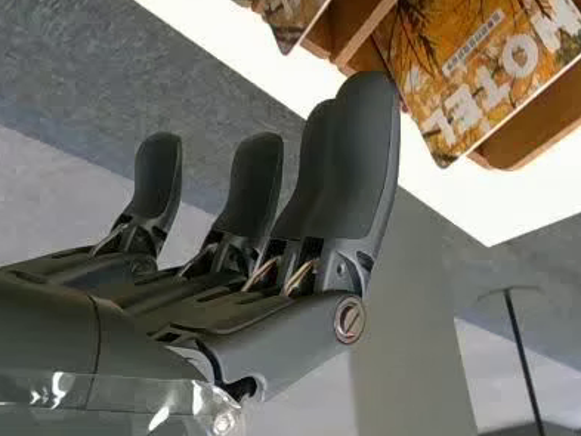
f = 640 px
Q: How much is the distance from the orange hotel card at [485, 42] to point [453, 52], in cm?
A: Looks like 1.0 centimetres.
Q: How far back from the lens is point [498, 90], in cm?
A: Roughly 14.6 centimetres.
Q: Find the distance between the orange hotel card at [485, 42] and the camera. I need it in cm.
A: About 14.8 centimetres.
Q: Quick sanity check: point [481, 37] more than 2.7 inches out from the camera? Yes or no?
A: yes
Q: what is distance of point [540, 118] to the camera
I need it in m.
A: It's roughly 0.161 metres from the lens.
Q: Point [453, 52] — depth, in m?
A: Approximately 0.157 metres.
